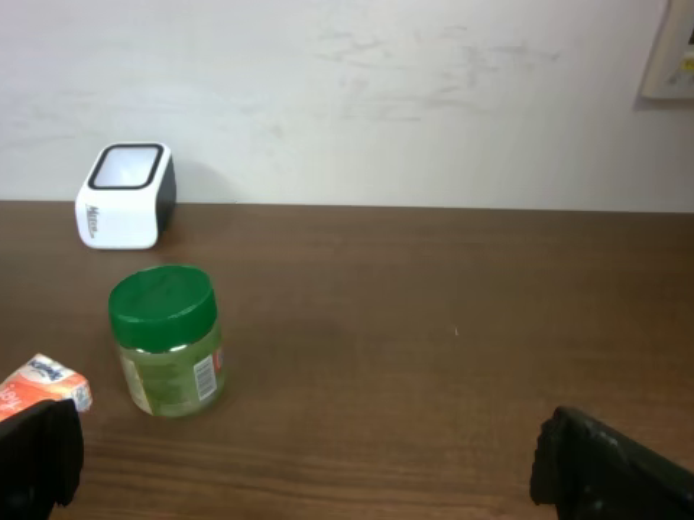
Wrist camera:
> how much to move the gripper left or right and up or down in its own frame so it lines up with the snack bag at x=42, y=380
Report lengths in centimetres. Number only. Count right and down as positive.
[-17.1, 12.9]
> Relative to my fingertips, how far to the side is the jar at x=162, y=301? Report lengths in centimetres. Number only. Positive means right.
-8.7
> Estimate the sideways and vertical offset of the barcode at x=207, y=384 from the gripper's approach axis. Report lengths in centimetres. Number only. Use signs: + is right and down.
[-6.3, 13.5]
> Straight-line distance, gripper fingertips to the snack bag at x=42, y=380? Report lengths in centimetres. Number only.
27.4
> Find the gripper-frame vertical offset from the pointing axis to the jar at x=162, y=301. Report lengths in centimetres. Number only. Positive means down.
7.3
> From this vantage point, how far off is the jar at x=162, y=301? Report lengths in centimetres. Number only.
29.0
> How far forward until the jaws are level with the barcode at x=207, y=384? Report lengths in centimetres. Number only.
17.7
